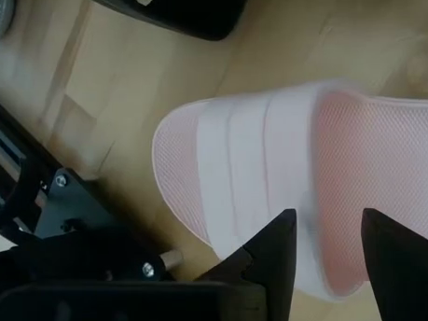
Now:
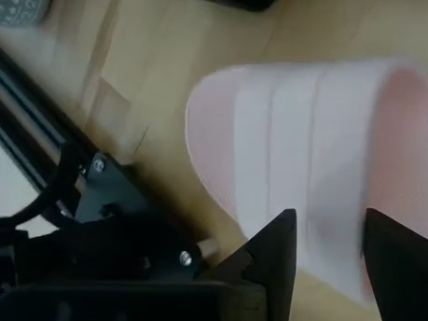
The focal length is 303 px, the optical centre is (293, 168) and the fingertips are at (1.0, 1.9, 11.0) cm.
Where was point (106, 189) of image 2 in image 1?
[68, 205]
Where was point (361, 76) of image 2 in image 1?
[300, 99]
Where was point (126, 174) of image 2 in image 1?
[89, 190]
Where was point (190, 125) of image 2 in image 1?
[157, 154]
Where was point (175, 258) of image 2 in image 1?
[138, 269]
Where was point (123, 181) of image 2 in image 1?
[86, 196]
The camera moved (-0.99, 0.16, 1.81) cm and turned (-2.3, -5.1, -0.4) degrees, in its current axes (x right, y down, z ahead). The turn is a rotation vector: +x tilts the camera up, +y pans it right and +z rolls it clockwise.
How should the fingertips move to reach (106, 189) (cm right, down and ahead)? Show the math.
In image 1: (68, 205)
Lens distortion: small
With the camera's turn undone = (68, 205) rotated by (2.3, 5.1, 0.4) degrees = (108, 190)
Shift in x = 108 - 106 = 2 px, too small to triangulate
Depth ≈ 21.9 cm
Right of the camera ≈ -13.7 cm
Down from the camera ≈ 1.6 cm
From the fingertips = (right, down, depth) - fingertips = (-13.7, 1.6, 21.9) - (1.0, 1.9, 11.0) = (-14.7, -0.3, 10.9) cm
Would the fingertips close on that exact spot? no
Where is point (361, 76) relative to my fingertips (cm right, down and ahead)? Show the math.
In image 1: (300, 99)
Lens distortion: small
With the camera's turn undone = (300, 99) rotated by (2.3, 5.1, 0.4) degrees = (328, 86)
Shift in x = 328 - 361 = -33 px
Pixels from centre = 328 - 293 = 35 px
Depth = (focal length * move right - pixels from centre * move ahead) / shift = (303 * (-0.99) - 35 * 1.81) / (-33) = (-299.97 - 63.35) / (-33) = -363.32 / (-33) = 11.0 cm
Right of the camera = (x - centre x) * depth / focal length = (361 - 293) * 11.0 / 303 = 2.5 cm
Down from the camera = (y - centre y) * depth / focal length = (76 - 168) * 11.0 / 303 = -3.3 cm
From the fingertips = (right, down, depth) - fingertips = (2.5, -3.3, 11.0) - (1.0, 1.9, 11.0) = (1.5, -5.2, 0.0) cm
Would the fingertips close on that exact spot? no
